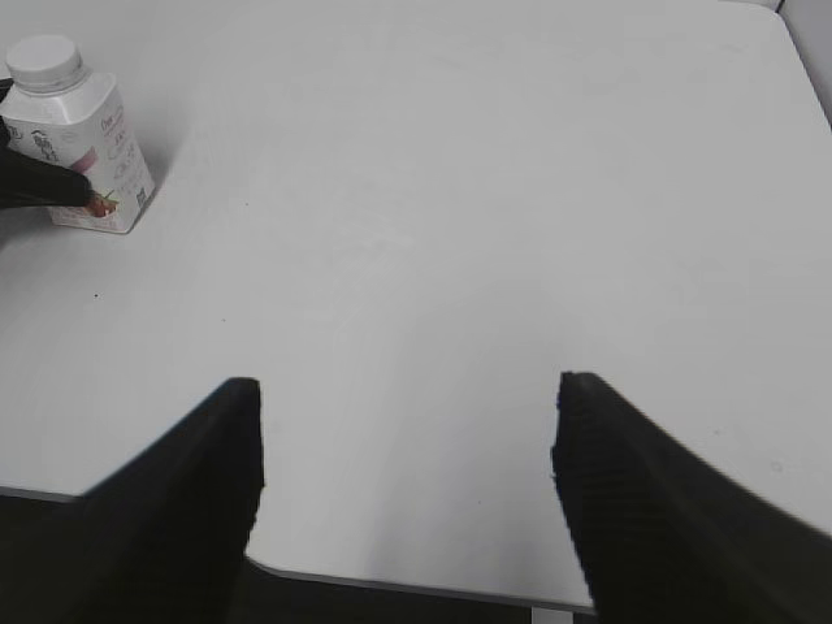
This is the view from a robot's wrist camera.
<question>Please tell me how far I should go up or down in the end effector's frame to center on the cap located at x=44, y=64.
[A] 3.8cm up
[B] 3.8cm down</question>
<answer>[A] 3.8cm up</answer>
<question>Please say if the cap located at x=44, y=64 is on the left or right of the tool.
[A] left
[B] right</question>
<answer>[A] left</answer>
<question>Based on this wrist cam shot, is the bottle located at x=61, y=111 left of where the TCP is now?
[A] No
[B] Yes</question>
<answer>[B] Yes</answer>
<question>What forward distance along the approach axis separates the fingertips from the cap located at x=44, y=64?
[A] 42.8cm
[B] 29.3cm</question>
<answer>[B] 29.3cm</answer>
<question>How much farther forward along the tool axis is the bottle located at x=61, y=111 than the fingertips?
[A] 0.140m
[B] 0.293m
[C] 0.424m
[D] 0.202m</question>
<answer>[B] 0.293m</answer>
